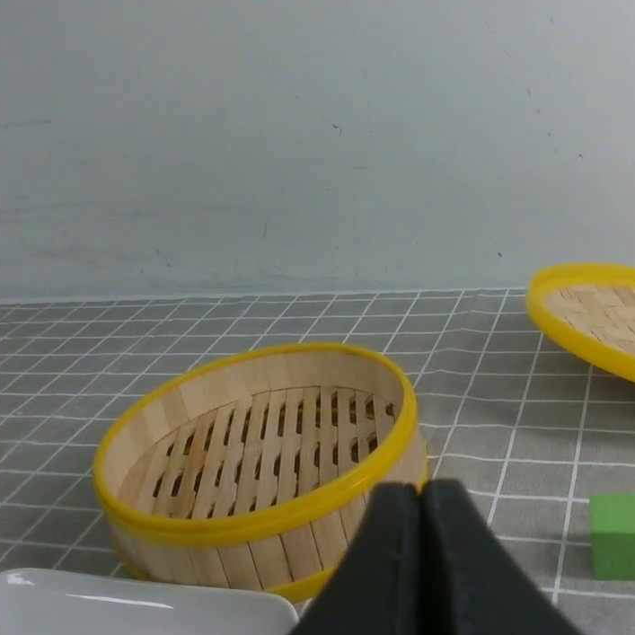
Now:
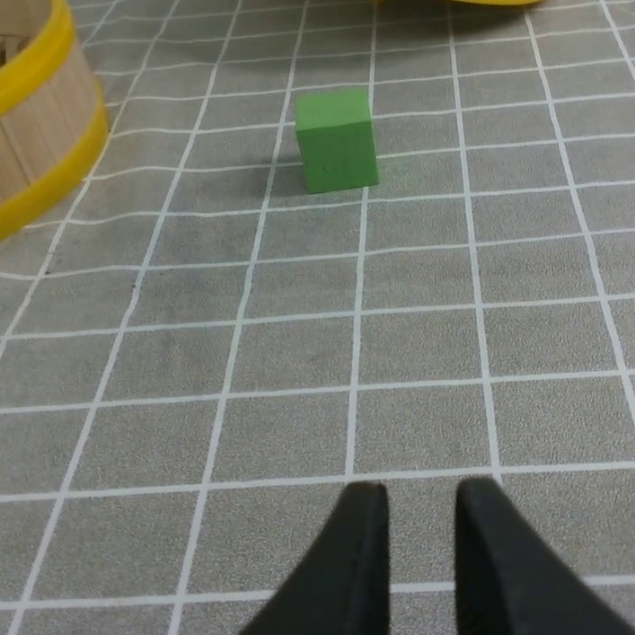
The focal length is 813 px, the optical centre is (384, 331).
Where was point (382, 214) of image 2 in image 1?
out of view
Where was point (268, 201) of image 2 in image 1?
[560, 581]
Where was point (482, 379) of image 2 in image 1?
out of view
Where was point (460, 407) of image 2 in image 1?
out of view
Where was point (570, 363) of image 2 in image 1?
out of view
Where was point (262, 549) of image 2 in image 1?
out of view
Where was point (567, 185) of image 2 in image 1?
out of view
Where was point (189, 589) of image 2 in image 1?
out of view
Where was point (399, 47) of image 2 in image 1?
out of view
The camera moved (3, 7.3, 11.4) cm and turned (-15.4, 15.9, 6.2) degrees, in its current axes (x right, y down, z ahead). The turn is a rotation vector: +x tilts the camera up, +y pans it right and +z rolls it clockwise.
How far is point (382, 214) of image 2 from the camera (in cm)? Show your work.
Same point in image 1: out of view, so can't triangulate
Depth by eye ≈ 39.0 cm
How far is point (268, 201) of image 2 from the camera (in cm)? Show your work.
Same point in image 1: (560, 581)
Lens distortion: small
Corrected for the turn = (560, 581) rotated by (15.4, -15.9, -6.2) degrees = (341, 344)
Shift in y = 344 − 201 = 143 px
Pixels from centre = 344 − 331 = 13 px
Depth = (focal length × move down − pixels from centre × move ahead) / shift = (813 × 7.3 − 13 × 11.4) / 143 = (5934.9 − 148.2) / 143 = 5786.7 / 143 = 40.5 cm
